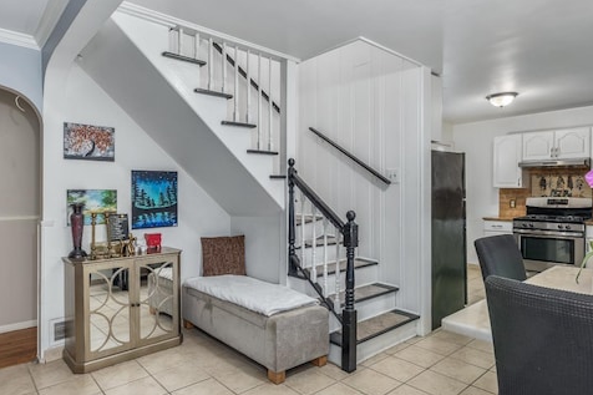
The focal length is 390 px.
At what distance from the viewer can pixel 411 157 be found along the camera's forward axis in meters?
3.57

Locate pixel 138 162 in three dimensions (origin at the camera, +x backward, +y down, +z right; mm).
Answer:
(-3558, -324, -1444)

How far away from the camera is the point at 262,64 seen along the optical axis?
369 centimetres

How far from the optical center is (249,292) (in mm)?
3095

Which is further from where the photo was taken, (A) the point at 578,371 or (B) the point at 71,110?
(B) the point at 71,110

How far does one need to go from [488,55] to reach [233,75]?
7.52 ft

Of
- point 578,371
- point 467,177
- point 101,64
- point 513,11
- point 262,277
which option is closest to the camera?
point 578,371

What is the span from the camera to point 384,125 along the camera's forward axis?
12.4 ft

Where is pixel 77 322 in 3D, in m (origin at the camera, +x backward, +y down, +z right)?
(-2.84, 0.88, -1.56)

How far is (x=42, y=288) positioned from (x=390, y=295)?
2.91m

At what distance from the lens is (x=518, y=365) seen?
1.10 metres

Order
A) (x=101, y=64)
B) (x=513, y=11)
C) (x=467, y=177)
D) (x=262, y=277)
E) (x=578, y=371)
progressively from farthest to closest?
(x=467, y=177), (x=262, y=277), (x=101, y=64), (x=513, y=11), (x=578, y=371)

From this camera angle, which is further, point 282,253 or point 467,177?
point 467,177

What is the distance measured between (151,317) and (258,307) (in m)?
0.99

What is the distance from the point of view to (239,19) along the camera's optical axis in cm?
260

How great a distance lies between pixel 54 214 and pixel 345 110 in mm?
2851

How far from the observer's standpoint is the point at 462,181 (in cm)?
402

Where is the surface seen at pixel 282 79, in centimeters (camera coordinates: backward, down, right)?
(-333, -103, -12)

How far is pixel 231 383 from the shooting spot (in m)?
2.72

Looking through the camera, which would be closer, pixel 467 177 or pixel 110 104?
pixel 110 104

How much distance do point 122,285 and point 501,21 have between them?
3.38 m

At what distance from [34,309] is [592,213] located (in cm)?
657

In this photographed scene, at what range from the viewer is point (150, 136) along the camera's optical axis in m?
3.59
